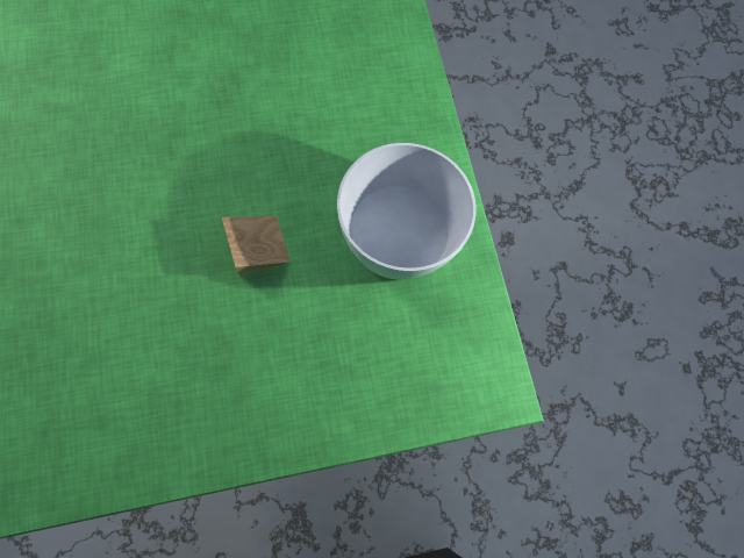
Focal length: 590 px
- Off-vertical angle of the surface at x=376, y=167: 10°
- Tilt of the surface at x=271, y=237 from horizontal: 29°
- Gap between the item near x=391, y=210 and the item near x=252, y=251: 0.07 meters
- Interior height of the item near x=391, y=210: 0.07 meters
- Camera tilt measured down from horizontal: 72°
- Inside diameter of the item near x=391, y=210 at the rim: 0.15 meters
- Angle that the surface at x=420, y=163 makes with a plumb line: 9°
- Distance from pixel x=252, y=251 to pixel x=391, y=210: 0.17 meters
